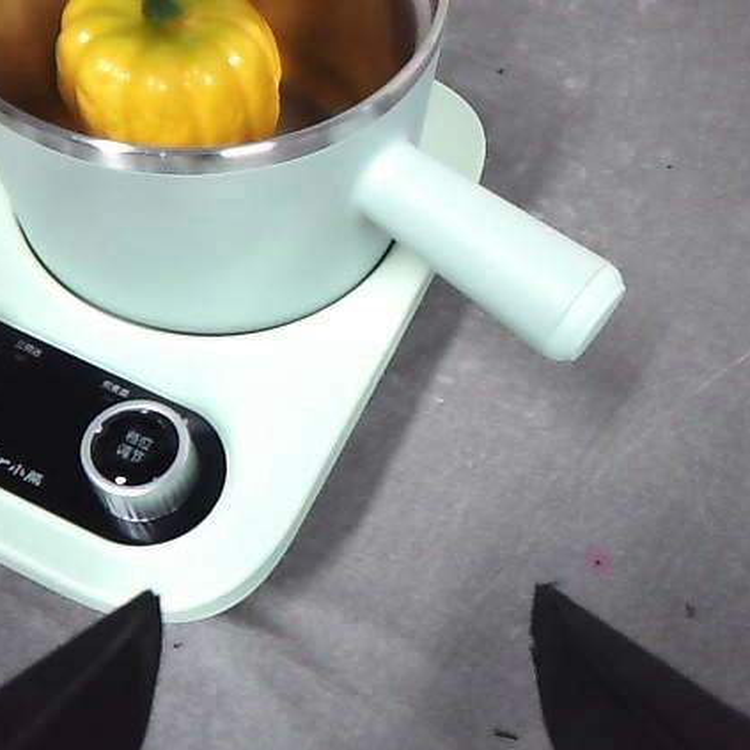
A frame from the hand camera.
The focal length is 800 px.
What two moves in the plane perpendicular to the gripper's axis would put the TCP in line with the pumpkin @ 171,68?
It's 6.0 cm to the left and 8.6 cm up.
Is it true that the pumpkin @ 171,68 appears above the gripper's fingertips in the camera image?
Yes.
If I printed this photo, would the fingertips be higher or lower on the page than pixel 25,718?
The fingertips are higher in the photo.
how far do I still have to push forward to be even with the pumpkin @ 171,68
19.7 cm or so.
